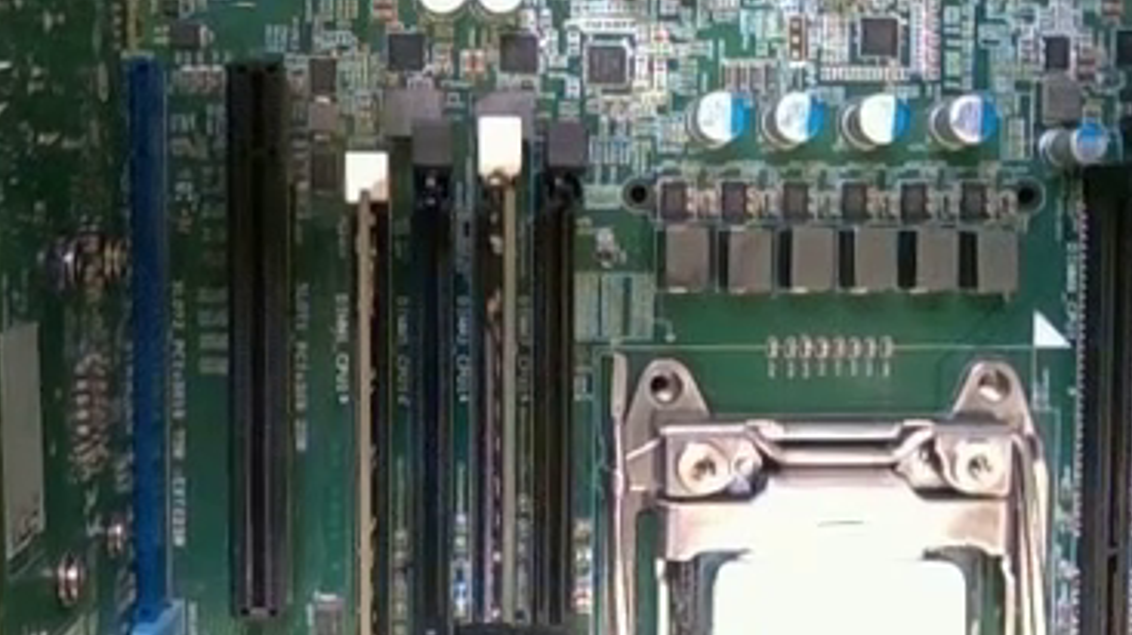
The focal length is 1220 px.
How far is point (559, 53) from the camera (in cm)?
20.2
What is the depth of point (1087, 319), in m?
0.205
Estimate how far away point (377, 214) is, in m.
0.188
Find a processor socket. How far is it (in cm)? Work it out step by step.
Location: (849, 568)
Opposite edges: (618, 593), (1047, 593)
Apparent span = 1047 - 618 = 429 px
Actual span ≈ 7.3 cm
Distance = focal length · actual span / apparent span = 1220 · 7.3 / 429 = 20.8 cm
